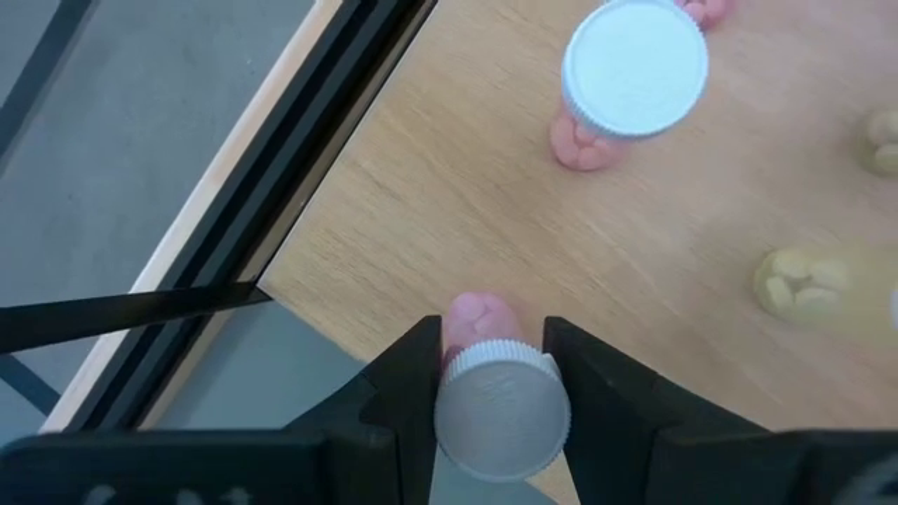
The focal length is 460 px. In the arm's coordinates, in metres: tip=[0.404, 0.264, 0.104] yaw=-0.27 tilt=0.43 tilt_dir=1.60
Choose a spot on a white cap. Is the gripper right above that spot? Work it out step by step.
White cap: pixel (503, 404)
Going straight down, the gripper lands at: (494, 336)
Gap right in the picture ~ 0.002 m
Gap up in the picture ~ -0.009 m
Picture right, in the arm's axes = (cos(yaw), sin(yaw)) = (cos(-0.27), sin(-0.27)) = (0.964, -0.267)
Picture up, in the arm's axes = (-sin(yaw), cos(yaw)) = (0.267, 0.964)
Move = gap right * picture right + gap up * picture up = 0.002 * (0.964, -0.267) + (-0.009) * (0.267, 0.964) = (0.000, -0.009) m
Target = tip + move = (0.404, 0.264) + (0.000, -0.009) = (0.404, 0.255) m
Length of the move = sqrt(0.000**2 + (-0.009)**2) = 0.009 m
Lined up (within 0.02 m)? 0.009 < 0.02, so yes
